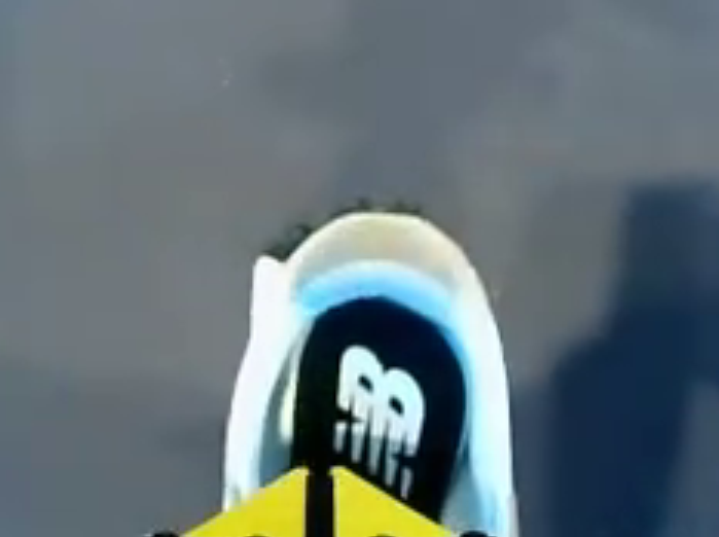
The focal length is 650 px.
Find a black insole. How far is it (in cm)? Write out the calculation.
Pixel: (384, 399)
Endpoints: (298, 375), (463, 424)
Size in the image = √((463 − 298)² + (424 − 375)²) = 172 px
Real size ≈ 5.5 cm
Depth = focal length × real size ÷ size in the image = 650 × 5.5 ÷ 172 = 20.8 cm
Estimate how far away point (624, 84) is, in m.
0.29
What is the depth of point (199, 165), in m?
0.29
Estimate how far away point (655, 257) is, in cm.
28.1
